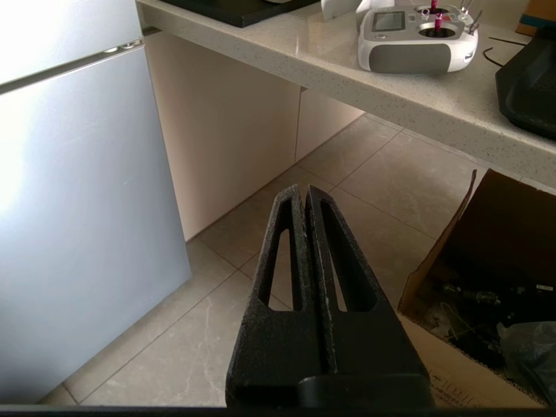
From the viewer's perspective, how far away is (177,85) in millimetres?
900

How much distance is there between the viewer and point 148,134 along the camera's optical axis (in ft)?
2.696

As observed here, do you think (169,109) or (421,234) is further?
(421,234)

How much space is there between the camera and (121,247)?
91.2 centimetres

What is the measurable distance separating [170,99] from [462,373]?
90.2cm

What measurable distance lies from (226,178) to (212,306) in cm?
40.9

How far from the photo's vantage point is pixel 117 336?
106.0 cm

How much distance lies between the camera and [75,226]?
30.77 inches

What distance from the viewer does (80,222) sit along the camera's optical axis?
787 mm

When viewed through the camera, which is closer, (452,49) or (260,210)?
(452,49)

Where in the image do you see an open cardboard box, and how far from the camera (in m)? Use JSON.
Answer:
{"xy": [525, 289], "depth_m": 1.103}

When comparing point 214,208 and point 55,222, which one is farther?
point 214,208

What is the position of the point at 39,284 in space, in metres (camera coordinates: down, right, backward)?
(0.159, -0.503, -0.777)

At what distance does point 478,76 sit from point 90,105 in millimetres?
649

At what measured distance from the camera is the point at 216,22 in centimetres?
64.8

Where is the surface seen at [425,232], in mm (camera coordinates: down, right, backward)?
(89, 550, -1405)

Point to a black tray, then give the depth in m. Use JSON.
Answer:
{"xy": [537, 87], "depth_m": 0.506}

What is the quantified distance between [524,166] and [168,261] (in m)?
0.902

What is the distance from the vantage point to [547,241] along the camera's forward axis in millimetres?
1041
